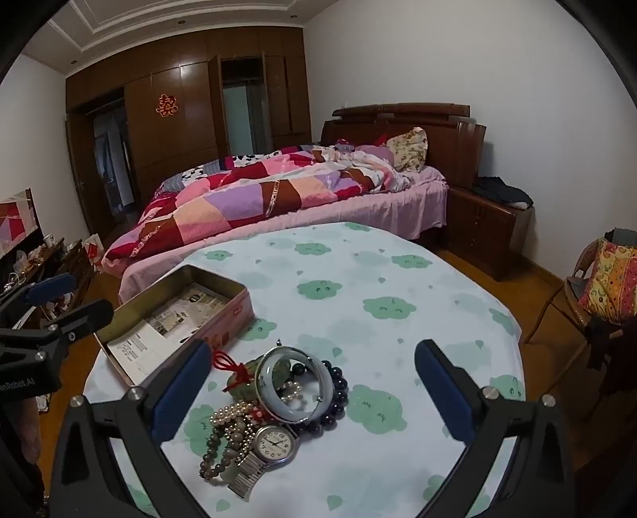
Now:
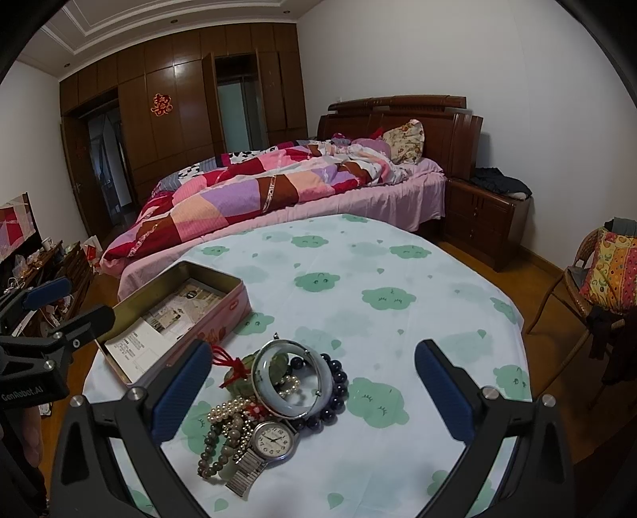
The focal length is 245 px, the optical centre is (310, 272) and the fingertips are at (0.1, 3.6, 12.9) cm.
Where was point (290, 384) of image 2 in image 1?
[291, 390]
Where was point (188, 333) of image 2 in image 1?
[192, 337]
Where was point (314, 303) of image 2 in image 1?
[316, 310]
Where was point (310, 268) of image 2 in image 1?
[313, 276]
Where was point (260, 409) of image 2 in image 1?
[262, 413]
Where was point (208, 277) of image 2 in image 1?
[212, 281]
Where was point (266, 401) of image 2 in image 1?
[268, 406]
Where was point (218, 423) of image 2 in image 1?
[221, 426]
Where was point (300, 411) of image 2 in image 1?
[301, 416]
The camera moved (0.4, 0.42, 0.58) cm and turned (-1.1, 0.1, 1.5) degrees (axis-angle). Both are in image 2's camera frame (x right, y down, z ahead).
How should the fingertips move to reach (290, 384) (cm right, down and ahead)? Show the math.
Same point in image 1: (291, 390)
Lens distortion: small
Without the rotation = (291, 390) rotated by (1.1, -0.1, -1.5) degrees = (294, 385)
Disparity in x = 294 - 290 = 4 px, too small to triangulate
Depth by eye ≈ 20.3 cm
Right of the camera ≈ -1.9 cm
Down from the camera ≈ 10.1 cm
Offset = (right, down, depth) - fingertips = (-1.9, 10.1, 20.3) - (0.1, 3.6, 12.9) = (-2.0, 6.5, 7.4) cm
Would the fingertips close on that exact spot? no
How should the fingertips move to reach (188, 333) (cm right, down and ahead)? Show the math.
Same point in image 1: (192, 337)
Lens distortion: too large to triangulate
Depth by eye ≈ 22.6 cm
Right of the camera ≈ -12.7 cm
Down from the camera ≈ 6.4 cm
Offset = (right, down, depth) - fingertips = (-12.7, 6.4, 22.6) - (0.1, 3.6, 12.9) = (-12.8, 2.8, 9.7) cm
Would the fingertips close on that exact spot? no
